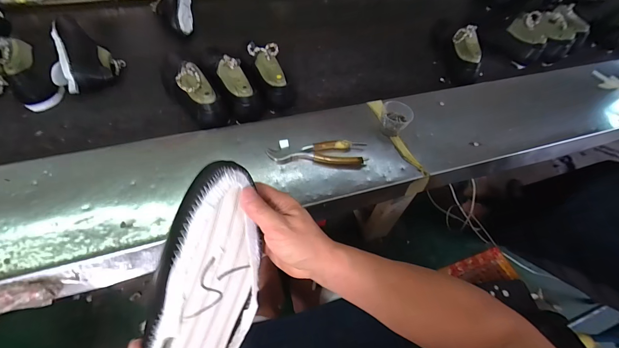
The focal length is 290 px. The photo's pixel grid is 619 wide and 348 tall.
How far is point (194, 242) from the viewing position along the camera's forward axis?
27.7cm

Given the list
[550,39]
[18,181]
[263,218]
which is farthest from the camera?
[550,39]

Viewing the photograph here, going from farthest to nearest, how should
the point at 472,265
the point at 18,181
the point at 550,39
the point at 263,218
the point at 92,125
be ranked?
the point at 550,39
the point at 472,265
the point at 92,125
the point at 18,181
the point at 263,218

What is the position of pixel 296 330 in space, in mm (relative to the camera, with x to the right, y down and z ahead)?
(-26, 314, 575)

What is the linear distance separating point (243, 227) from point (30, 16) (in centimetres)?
110.5

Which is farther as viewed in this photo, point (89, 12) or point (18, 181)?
point (89, 12)

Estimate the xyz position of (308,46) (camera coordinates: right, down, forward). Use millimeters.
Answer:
(-3, -386, 874)

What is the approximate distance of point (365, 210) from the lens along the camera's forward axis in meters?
1.20

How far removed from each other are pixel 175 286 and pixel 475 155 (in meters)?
0.59

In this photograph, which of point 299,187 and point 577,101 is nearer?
point 299,187

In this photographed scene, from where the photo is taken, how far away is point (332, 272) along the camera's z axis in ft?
1.01

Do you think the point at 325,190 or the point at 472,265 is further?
the point at 472,265

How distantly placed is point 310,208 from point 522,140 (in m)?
0.86

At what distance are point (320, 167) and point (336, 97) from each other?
0.26 m

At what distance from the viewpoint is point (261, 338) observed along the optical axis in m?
0.54

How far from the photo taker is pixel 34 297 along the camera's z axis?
0.41 metres

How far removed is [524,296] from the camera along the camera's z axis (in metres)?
0.68

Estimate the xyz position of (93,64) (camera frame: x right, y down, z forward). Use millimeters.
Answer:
(-498, -253, 658)

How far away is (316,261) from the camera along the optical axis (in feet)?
0.99

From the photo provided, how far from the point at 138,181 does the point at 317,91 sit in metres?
0.46

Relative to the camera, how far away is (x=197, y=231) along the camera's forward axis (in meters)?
0.28

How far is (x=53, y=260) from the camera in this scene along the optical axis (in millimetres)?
433

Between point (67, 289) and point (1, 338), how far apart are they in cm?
86.7
